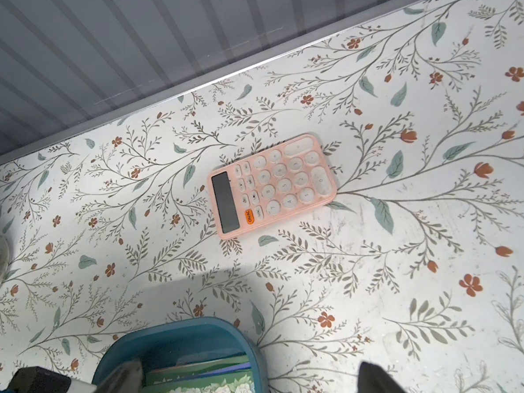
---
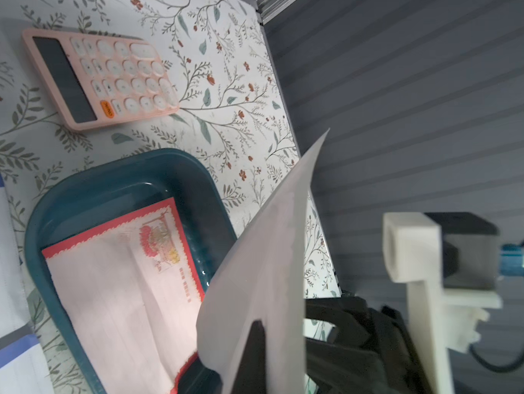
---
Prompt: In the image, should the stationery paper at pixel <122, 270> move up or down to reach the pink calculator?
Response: Up

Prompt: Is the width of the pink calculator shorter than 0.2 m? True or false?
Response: True

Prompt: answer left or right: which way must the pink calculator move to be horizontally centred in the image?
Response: Right

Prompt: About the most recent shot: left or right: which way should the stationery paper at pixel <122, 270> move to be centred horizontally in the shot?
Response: Right

